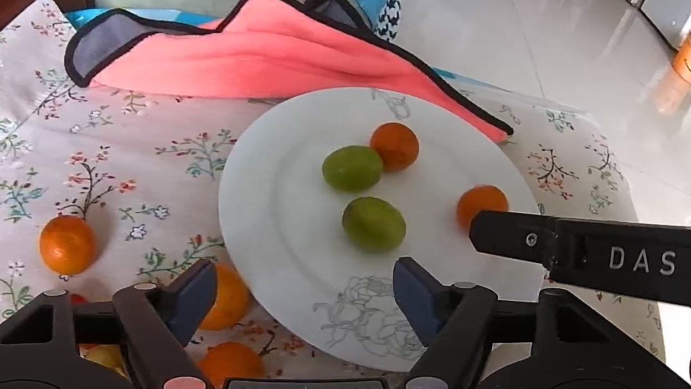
Would taping a card over the left half of the image leave the orange @ x=67, y=242 mostly uncovered? Answer: no
When the wrist drifts right in the image from above the orange @ x=67, y=242, is it going away from or toward the green fruit @ x=375, y=225? Answer: toward
